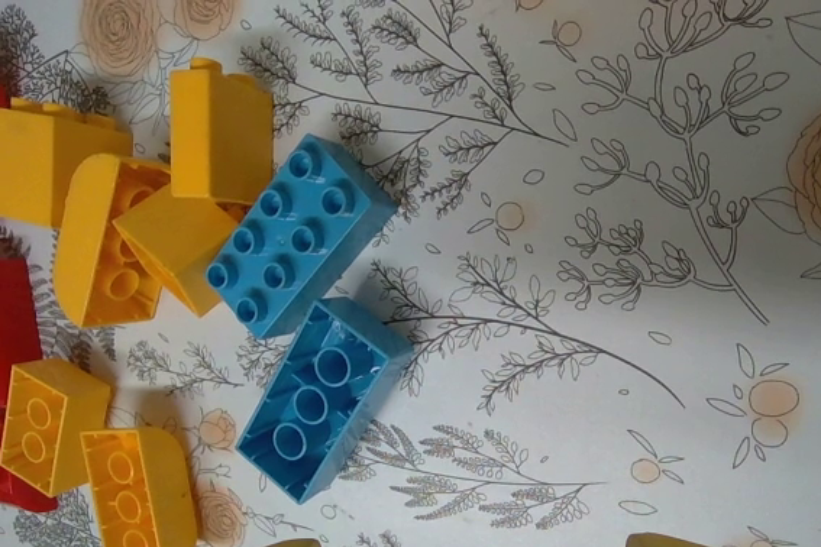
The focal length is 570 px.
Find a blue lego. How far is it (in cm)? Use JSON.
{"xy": [320, 210], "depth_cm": 17.7}
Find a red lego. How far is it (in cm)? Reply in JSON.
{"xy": [20, 346], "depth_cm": 24.7}
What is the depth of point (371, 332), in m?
0.180
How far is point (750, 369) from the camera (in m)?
0.161
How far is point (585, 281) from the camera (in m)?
0.173
